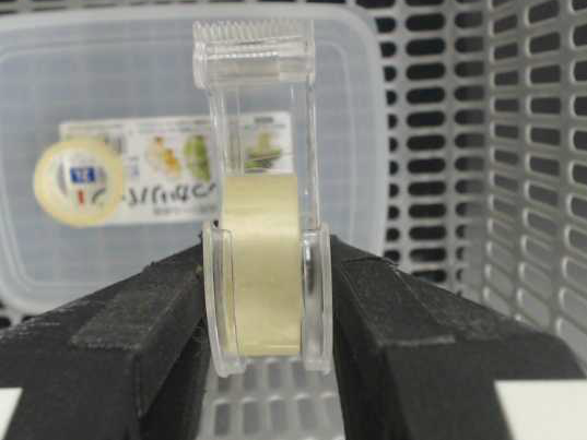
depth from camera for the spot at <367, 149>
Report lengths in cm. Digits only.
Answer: 34.3
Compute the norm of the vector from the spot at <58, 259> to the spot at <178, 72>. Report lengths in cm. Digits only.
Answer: 11.1
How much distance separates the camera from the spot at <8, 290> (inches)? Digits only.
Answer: 13.7
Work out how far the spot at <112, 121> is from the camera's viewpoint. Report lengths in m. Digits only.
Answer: 0.335
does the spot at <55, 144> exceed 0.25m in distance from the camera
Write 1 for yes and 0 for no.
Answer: 1
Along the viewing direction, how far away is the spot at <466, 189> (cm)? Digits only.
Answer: 43.4
